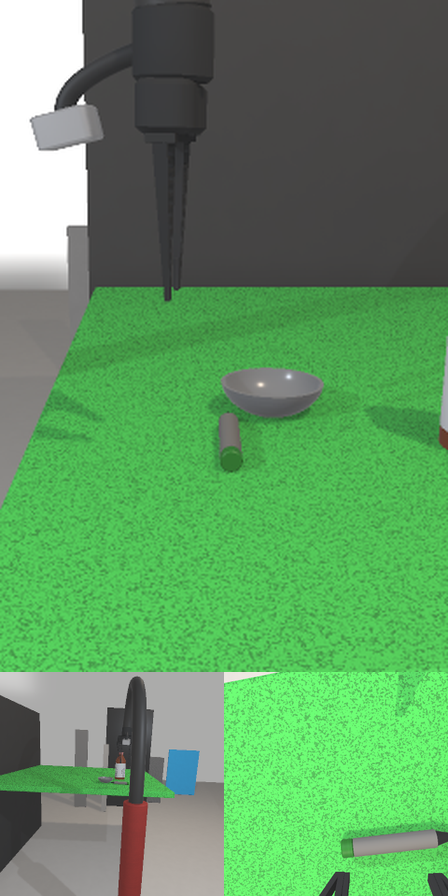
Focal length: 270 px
the point at column 419, row 729 ↔ the marker near column 394, row 842 distance	100 mm.
the marker near column 394, row 842 depth (from camera)	229 mm.
front-most of the point at column 231, row 863, the point at column 238, row 693	The point at column 238, row 693.
estimated 3D distance, the point at column 231, row 863 to the point at column 432, row 778	203 mm.
depth of the point at column 419, row 729	219 mm.
estimated depth of the point at column 367, row 825	243 mm.
